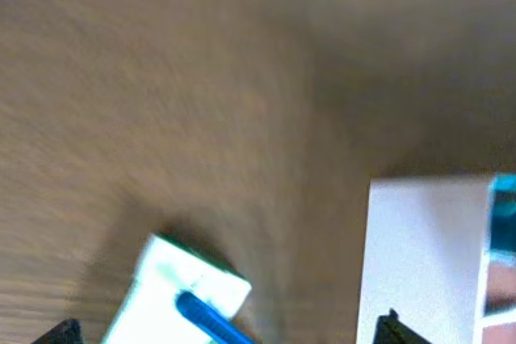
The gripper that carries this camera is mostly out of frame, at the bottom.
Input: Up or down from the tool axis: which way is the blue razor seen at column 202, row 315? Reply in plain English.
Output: The gripper should go down.
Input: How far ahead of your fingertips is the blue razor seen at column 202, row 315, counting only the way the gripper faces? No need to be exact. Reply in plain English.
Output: Something like 8 cm.
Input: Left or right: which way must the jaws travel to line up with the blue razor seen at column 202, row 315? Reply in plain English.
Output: Confirmed: left.
